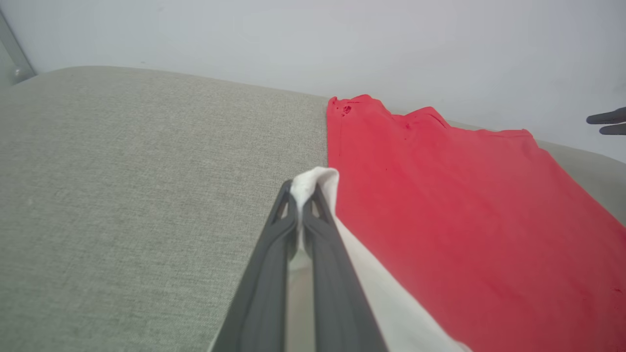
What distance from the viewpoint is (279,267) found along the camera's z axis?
6.2 cm

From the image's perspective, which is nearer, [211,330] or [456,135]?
[211,330]

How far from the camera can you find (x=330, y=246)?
0.227 feet

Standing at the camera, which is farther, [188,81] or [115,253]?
[188,81]

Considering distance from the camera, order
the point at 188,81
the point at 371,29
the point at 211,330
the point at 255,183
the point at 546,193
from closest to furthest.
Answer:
the point at 211,330, the point at 255,183, the point at 546,193, the point at 188,81, the point at 371,29

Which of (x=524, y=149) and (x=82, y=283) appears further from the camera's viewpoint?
(x=524, y=149)

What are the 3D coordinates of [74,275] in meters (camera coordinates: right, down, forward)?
(-0.140, 0.064, 0.133)

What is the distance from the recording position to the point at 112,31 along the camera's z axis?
460mm

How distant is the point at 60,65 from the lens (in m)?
0.507

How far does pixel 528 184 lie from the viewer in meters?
0.276

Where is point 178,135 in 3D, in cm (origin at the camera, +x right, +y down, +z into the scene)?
(-13.2, -3.3, 23.5)

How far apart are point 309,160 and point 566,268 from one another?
0.806ft

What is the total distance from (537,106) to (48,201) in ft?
2.793

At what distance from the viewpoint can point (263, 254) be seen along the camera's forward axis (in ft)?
0.212

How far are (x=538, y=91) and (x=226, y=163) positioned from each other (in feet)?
2.293

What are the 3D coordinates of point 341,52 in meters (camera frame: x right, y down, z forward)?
(0.060, -0.236, 0.483)

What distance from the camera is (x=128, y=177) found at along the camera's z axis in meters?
0.189

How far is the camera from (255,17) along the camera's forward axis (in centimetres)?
44.5

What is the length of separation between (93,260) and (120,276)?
0.022m

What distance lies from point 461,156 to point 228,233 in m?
0.283

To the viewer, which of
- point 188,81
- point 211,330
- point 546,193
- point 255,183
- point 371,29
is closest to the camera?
point 211,330

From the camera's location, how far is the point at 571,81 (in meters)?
0.507
